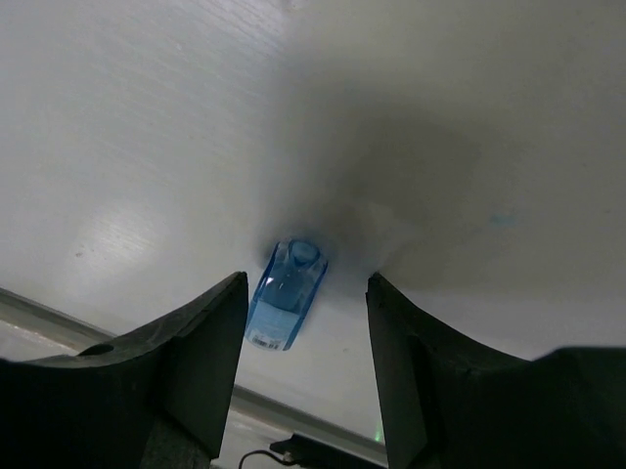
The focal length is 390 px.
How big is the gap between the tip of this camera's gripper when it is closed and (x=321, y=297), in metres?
0.02

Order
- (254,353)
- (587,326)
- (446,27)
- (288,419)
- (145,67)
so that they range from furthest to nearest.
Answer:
(288,419)
(254,353)
(587,326)
(145,67)
(446,27)

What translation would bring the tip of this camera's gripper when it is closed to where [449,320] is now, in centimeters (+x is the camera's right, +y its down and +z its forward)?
(5.8, 1.7, 0.7)

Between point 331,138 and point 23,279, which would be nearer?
point 331,138

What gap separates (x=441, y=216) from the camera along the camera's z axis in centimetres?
11.4

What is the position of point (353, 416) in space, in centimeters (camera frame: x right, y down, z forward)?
(2.4, 14.1, 29.0)

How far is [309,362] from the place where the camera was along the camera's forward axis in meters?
0.23

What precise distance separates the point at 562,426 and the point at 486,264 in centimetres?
9.6

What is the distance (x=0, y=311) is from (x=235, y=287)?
271 millimetres

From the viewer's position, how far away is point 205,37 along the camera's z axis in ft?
0.29

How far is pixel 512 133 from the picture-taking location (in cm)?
8.9

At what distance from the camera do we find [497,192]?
10.3 centimetres

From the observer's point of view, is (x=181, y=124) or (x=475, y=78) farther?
(x=181, y=124)

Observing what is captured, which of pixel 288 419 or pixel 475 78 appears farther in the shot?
pixel 288 419

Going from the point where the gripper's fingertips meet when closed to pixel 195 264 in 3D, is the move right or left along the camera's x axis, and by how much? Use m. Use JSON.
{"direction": "left", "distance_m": 0.051}

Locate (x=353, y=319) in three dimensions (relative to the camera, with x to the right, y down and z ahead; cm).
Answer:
(1.4, 4.0, 17.4)

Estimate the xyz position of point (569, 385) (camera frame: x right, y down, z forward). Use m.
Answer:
(0.022, 0.014, 0.033)

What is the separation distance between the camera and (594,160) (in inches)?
3.52

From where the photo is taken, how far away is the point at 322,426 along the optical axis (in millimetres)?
333

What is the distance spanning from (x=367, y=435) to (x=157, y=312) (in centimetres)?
20.7

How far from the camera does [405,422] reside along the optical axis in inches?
3.26

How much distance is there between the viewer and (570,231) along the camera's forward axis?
4.19 inches

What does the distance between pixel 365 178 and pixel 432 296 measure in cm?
6.1

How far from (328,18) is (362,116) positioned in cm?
2.4

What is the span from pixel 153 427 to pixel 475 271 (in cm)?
10.5

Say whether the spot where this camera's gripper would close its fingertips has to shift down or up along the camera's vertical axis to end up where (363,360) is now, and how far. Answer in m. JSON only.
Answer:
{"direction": "down", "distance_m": 0.050}

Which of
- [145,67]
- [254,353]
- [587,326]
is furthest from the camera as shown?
[254,353]
